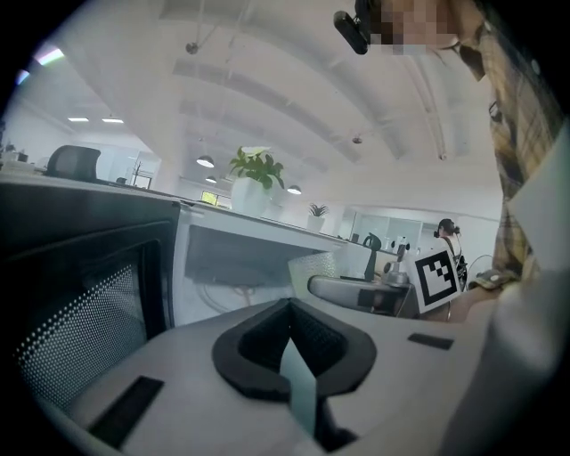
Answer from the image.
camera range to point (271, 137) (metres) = 3.462
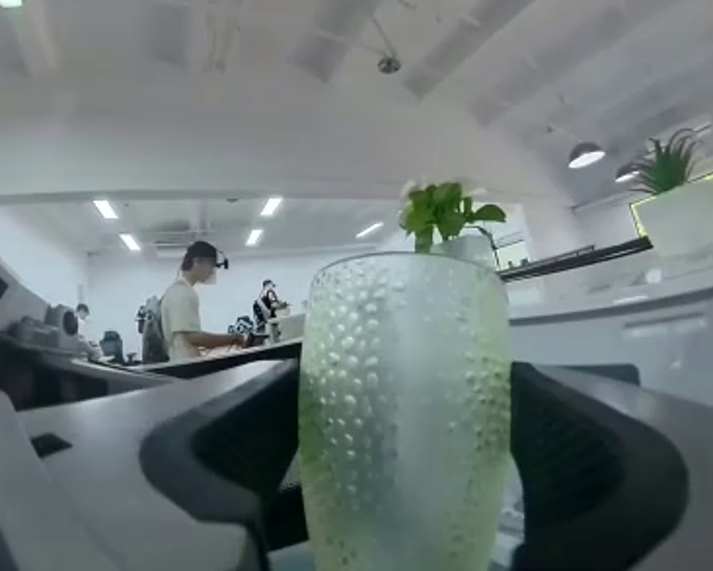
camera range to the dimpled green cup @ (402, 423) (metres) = 0.075
